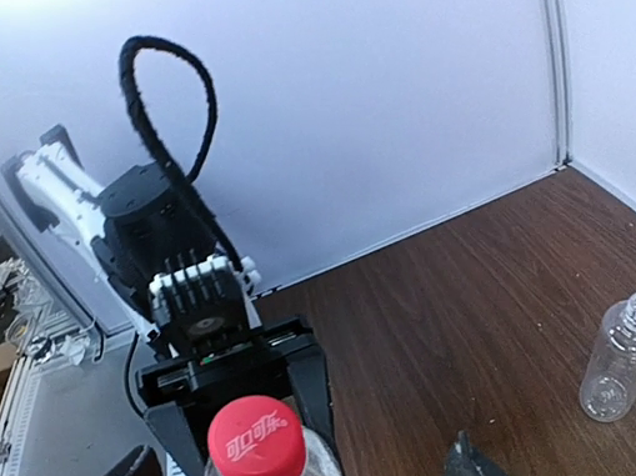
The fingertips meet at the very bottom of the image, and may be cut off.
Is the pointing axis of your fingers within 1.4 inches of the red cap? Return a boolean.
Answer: true
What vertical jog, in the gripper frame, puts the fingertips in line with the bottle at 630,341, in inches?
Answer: 4.2 inches down
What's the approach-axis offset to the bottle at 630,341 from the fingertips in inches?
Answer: 6.6 inches
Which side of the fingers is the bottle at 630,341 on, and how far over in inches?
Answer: 11.5 inches to the right
